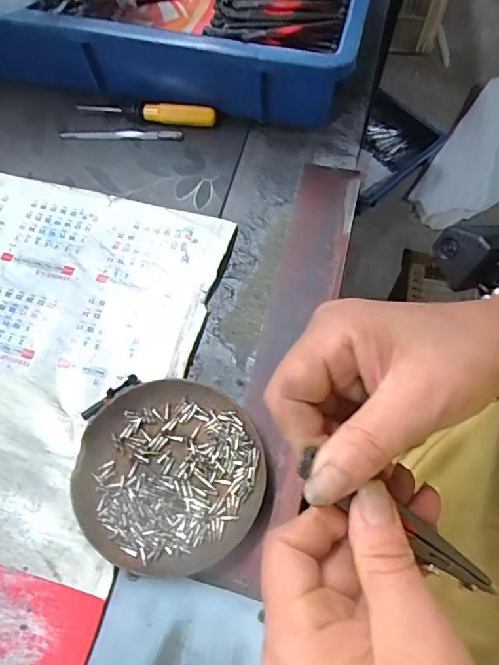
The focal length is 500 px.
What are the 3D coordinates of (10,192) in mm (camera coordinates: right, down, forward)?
(-203, -119, 421)

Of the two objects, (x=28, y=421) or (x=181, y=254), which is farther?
(x=181, y=254)

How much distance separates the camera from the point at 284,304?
0.37 meters

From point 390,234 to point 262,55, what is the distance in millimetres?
847

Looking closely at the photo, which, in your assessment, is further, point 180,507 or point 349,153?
point 349,153

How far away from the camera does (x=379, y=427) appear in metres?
0.19

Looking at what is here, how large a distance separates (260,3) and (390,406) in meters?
0.36

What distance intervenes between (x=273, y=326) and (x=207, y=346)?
0.164 ft

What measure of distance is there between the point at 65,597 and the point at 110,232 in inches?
10.25

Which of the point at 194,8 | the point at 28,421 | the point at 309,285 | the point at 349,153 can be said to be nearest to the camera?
the point at 28,421

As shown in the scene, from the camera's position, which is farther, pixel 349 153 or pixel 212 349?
pixel 349 153

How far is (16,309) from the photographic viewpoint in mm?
374

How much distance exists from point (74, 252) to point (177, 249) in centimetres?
8.2

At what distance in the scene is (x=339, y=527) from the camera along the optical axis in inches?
7.74

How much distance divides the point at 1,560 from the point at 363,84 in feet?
1.53

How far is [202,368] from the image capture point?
0.35 m

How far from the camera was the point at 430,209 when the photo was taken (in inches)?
46.59

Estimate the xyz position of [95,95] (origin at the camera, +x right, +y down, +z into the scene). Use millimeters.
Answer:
(-139, -214, 450)

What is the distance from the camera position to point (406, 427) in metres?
0.18

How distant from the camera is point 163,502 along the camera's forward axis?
30.6 cm

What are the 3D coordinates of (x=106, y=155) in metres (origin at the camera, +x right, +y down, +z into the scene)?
(-0.125, -0.155, 0.434)

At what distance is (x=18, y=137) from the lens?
45.6cm

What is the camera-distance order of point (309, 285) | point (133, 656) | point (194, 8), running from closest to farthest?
point (133, 656) < point (309, 285) < point (194, 8)
